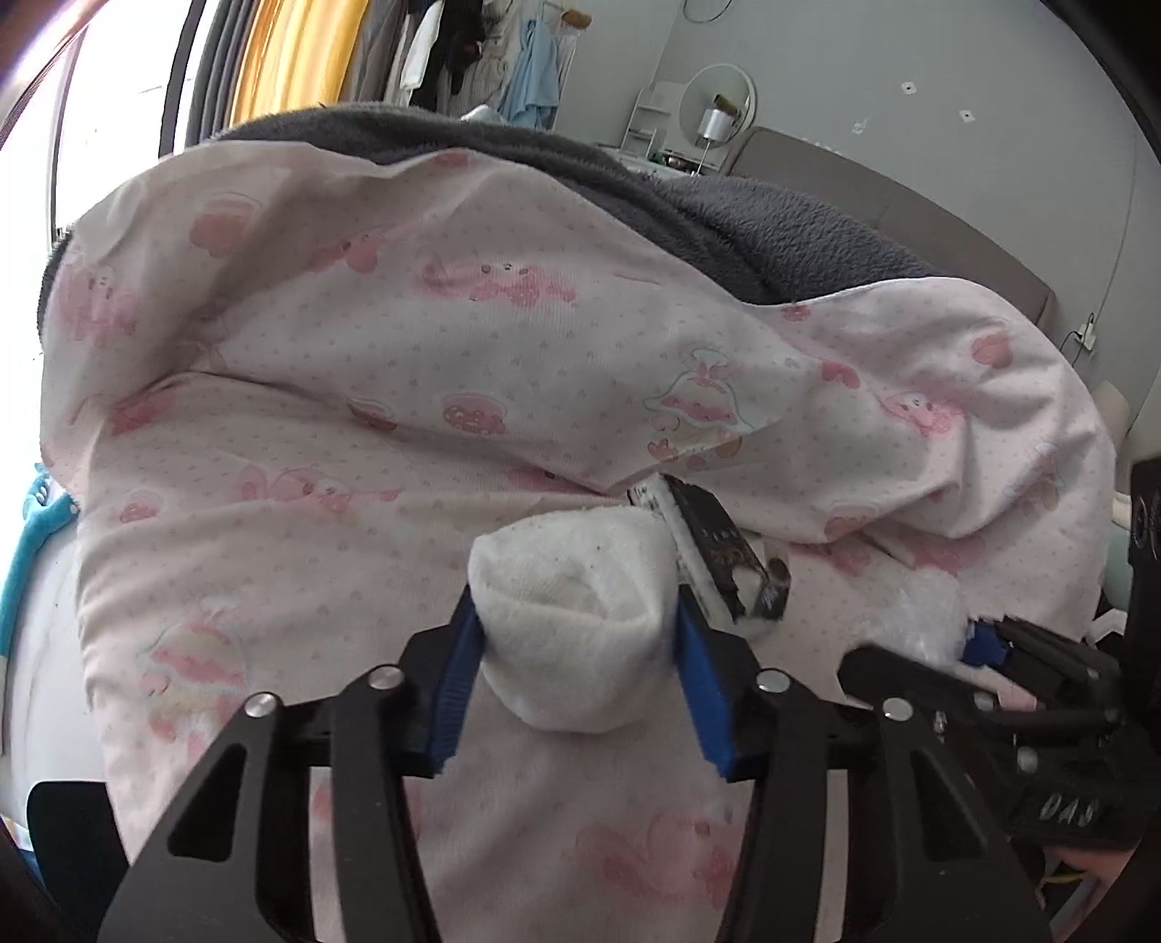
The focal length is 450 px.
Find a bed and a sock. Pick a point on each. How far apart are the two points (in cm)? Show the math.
Bed: pixel (507, 812), depth ≈ 9.4 cm
Sock: pixel (572, 617), depth ≈ 10.3 cm
Offset across the image ≈ 5.9 cm
Depth offset = 10.3 - 9.4 = 0.9 cm
Total distance = √(offset across the image² + depth offset²) = √(5.9² + 0.9²) = 6.0 cm
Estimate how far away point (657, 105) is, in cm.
176.6
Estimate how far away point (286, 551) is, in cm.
13.2
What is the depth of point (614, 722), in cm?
11.2
